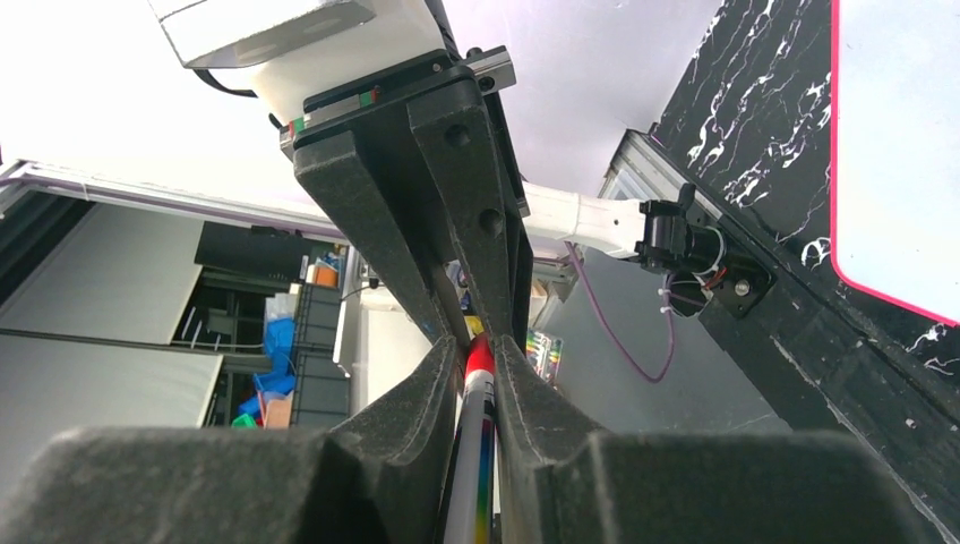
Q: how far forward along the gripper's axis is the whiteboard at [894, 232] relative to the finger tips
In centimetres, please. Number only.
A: 19.7
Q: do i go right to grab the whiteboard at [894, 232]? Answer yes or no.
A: Yes.
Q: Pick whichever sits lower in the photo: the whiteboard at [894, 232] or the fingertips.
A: The fingertips.
